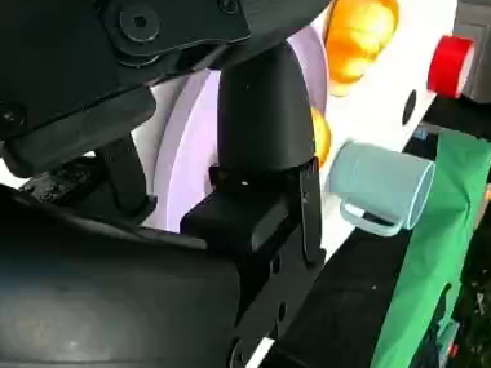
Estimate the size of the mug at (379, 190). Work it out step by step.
Real size ~ 11.5 cm
Opposite edges: (328, 177), (426, 203)
Apparent size = sqrt((426 - 328)**2 + (203 - 177)**2) = 101 px
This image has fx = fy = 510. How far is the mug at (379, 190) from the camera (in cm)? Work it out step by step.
Distance from the camera = focal length * real size / apparent size = 510 * 11.5 / 101 = 58.1 cm
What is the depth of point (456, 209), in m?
1.083
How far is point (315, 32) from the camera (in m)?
0.359
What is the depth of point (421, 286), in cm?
96.0
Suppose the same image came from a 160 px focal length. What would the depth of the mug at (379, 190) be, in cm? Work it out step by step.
Distance from the camera = focal length * real size / apparent size = 160 * 11.5 / 101 = 18.2 cm
